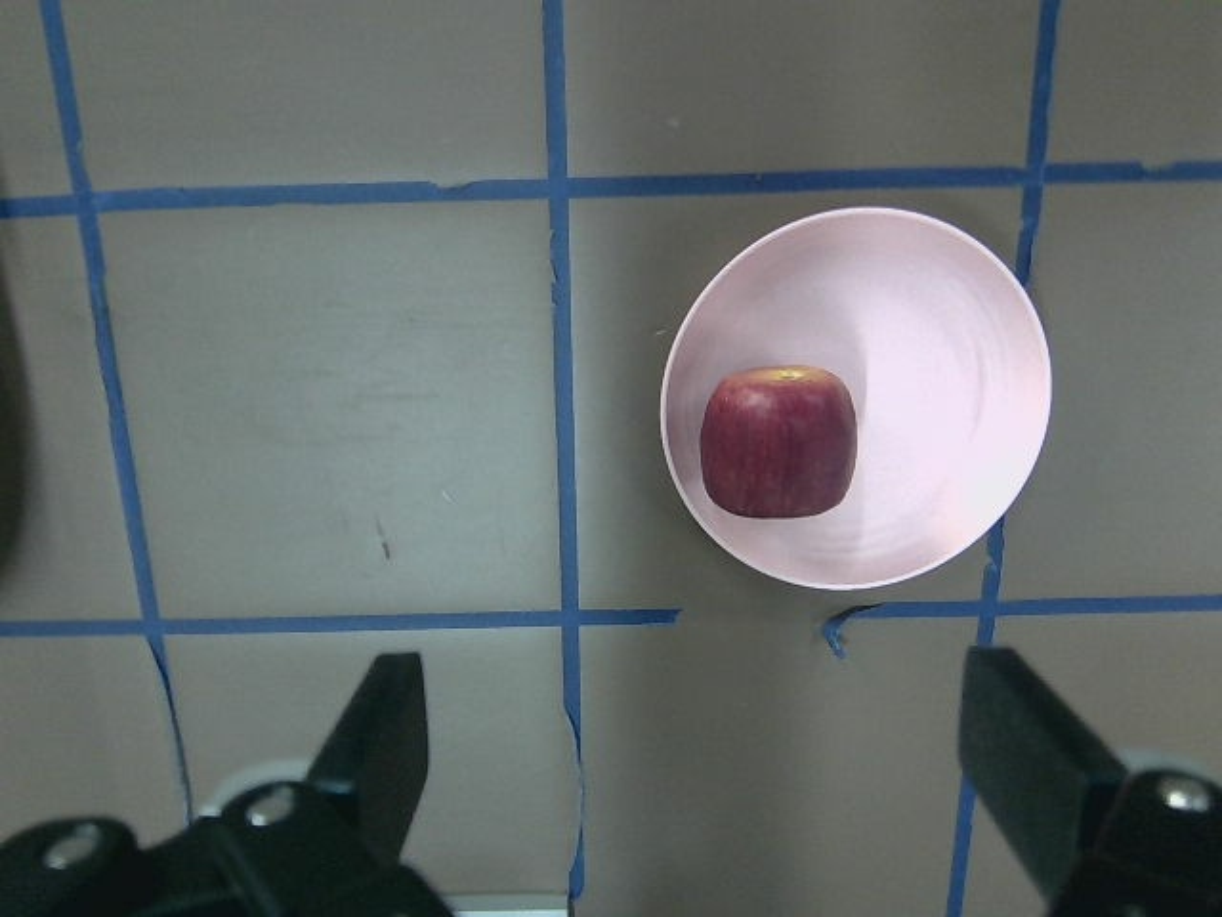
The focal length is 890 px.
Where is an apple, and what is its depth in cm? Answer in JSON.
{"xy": [778, 430], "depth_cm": 40.5}
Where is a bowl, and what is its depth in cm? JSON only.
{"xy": [884, 297], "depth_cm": 45.6}
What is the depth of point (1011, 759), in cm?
12.5
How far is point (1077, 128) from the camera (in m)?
0.44
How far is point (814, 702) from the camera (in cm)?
52.8
